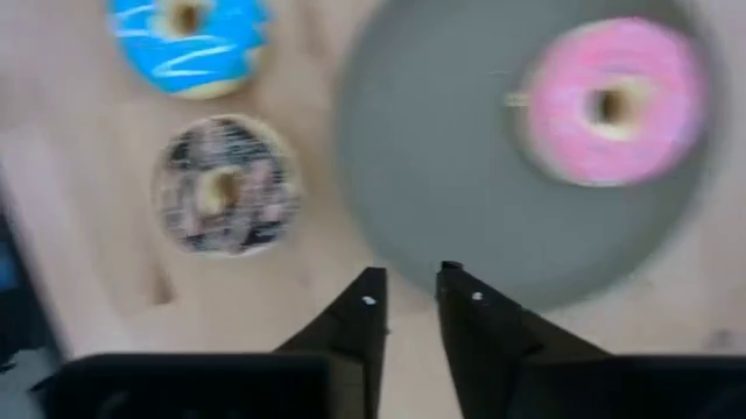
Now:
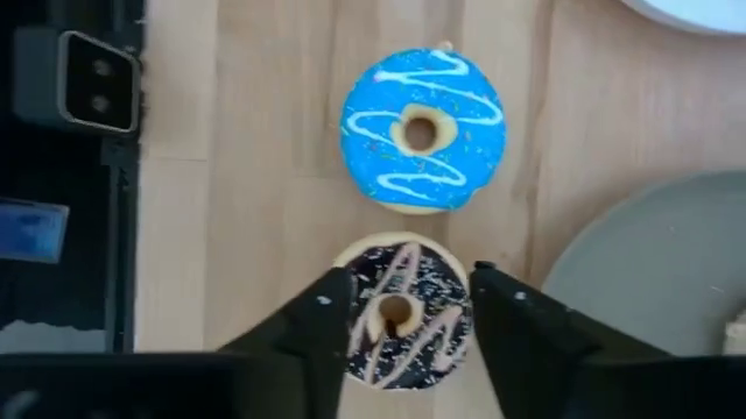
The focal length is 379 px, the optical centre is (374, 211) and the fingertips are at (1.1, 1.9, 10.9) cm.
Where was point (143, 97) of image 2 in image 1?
out of view
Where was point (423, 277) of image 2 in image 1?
[227, 144]
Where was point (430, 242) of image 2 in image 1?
[230, 114]
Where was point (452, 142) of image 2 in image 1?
[209, 15]
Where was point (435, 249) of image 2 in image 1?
[233, 118]
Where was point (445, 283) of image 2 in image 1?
[247, 142]
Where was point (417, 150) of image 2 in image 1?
[187, 34]
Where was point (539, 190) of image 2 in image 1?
[321, 38]
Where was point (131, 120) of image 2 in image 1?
out of view
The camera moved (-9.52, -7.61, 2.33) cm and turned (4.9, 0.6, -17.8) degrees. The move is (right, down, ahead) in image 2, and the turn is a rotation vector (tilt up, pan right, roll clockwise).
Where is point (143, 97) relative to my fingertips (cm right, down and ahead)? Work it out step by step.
Same point in image 1: out of view, so can't triangulate
Depth ≈ 22.4 cm
Right of the camera ≈ -13.8 cm
Down from the camera ≈ -6.8 cm
Offset = (right, down, depth) - fingertips = (-13.8, -6.8, 22.4) - (1.1, 1.9, 10.9) = (-14.9, -8.7, 11.5) cm
Would the fingertips close on that exact spot? no
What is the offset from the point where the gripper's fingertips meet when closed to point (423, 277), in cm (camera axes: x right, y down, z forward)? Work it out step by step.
Same point in image 1: (227, 144)
Lens distortion: small
With the camera's turn undone = (227, 144) rotated by (-4.9, -0.6, 17.8) degrees = (247, 135)
Shift in x = 247 - 423 = -176 px
Pixels from centre = 247 - 374 = -127 px
Depth = (focal length · move right - pixels from centre · move ahead) / shift = (379 · (-9.52) - (-127) · 2.33) / (-176) = (-3608.08 - (-295.91)) / (-176) = -3312.17 / (-176) = 18.8 cm
Right of the camera = (x - centre x) · depth / focal length = (423 - 374) · 18.8 / 379 = 2.4 cm
Down from the camera = (y - centre y) · depth / focal length = (277 - 211) · 18.8 / 379 = 3.3 cm
Offset = (right, down, depth) - fingertips = (2.4, 3.3, 18.8) - (1.1, 1.9, 10.9) = (1.3, 1.4, 7.9) cm
Would the fingertips close on that exact spot? no
